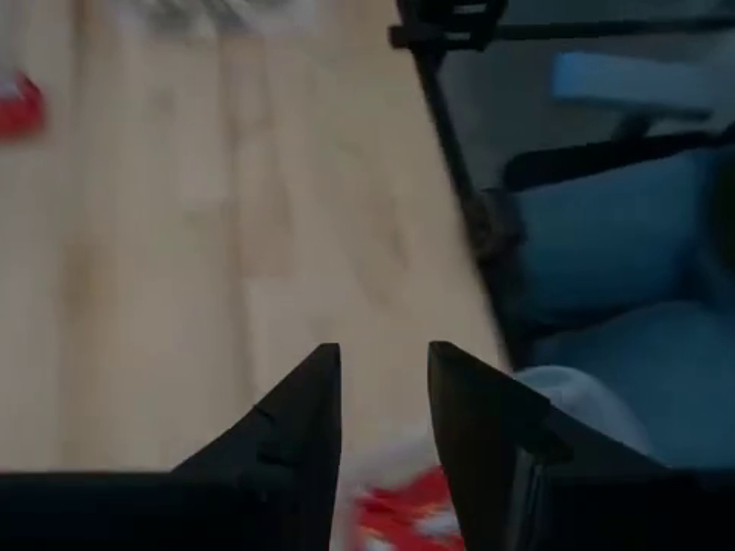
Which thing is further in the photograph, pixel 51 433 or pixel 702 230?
pixel 702 230

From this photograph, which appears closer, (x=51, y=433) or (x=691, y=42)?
(x=51, y=433)

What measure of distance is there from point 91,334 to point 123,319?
1.00 inches

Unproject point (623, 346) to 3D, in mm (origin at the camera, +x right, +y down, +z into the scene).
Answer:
(331, 92, 663)

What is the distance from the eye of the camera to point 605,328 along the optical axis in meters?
0.699

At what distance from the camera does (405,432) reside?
1.224 ft

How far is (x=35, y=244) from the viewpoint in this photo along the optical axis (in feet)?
1.248

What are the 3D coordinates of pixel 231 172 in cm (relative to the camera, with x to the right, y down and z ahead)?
(-12.1, -9.2, 43.5)

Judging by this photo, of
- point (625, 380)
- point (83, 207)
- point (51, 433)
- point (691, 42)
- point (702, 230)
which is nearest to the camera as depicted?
point (51, 433)

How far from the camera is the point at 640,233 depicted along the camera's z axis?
714mm

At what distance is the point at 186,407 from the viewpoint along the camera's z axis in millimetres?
353

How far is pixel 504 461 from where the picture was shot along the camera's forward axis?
0.068 meters

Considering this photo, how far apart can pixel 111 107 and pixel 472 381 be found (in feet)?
1.545

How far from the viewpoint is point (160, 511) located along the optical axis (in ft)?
0.112

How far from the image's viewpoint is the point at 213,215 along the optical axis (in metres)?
0.416

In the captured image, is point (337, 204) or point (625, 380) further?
point (625, 380)

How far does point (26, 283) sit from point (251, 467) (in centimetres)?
40.0

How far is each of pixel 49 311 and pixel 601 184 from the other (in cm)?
73.4

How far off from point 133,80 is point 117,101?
0.029 m

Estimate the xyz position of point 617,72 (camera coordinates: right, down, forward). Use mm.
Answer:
(392, -319, 805)

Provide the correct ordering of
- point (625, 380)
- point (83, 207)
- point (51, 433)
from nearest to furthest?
point (51, 433) → point (83, 207) → point (625, 380)

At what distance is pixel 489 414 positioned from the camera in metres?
0.073

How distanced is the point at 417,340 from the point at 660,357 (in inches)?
16.11
